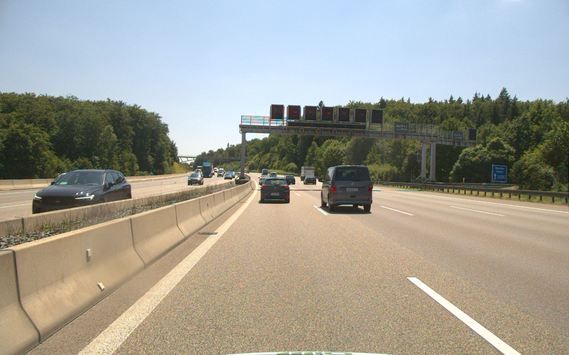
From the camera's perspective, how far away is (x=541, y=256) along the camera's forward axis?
30.8ft

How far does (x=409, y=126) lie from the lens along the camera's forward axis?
55.0m

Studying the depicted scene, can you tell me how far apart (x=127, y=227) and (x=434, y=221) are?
38.3 ft

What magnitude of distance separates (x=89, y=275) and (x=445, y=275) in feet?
16.9

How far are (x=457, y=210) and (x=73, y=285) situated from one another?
19.5m

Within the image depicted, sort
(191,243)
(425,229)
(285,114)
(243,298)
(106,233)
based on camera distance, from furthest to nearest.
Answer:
(285,114) → (425,229) → (191,243) → (106,233) → (243,298)

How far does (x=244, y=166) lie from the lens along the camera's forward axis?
54.3 m

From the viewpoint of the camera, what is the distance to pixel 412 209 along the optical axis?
2249cm

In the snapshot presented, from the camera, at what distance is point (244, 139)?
2142 inches

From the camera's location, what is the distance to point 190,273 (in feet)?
24.7

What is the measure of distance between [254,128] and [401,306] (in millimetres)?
49587

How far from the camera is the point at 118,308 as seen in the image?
5.45m

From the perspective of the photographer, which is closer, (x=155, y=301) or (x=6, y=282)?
(x=6, y=282)

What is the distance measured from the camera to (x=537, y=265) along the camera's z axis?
27.8ft

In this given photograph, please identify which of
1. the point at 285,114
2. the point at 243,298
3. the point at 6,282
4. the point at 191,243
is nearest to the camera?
the point at 6,282

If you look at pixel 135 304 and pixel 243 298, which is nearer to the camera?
pixel 135 304

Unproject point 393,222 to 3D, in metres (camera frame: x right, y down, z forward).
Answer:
(3.50, 1.54, 16.01)

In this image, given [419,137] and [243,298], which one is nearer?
[243,298]

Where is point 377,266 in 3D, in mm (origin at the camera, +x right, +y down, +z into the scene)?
(1521, 1528, 8283)

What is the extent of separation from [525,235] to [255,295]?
9.34 m

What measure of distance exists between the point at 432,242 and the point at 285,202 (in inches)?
660

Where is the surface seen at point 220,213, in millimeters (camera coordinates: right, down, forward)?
(-2609, 1410, 18237)

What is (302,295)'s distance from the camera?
245 inches
